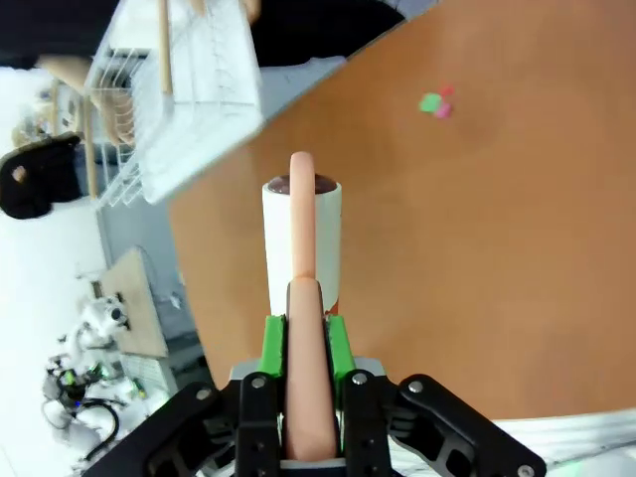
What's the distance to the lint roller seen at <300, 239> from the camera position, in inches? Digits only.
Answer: 6.9
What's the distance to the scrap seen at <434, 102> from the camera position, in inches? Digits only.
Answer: 17.1
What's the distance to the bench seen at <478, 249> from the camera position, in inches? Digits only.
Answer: 17.0
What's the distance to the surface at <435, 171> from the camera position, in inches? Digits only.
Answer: 18.0
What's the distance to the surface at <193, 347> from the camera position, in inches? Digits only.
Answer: 75.3
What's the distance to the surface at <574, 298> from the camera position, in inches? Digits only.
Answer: 13.7
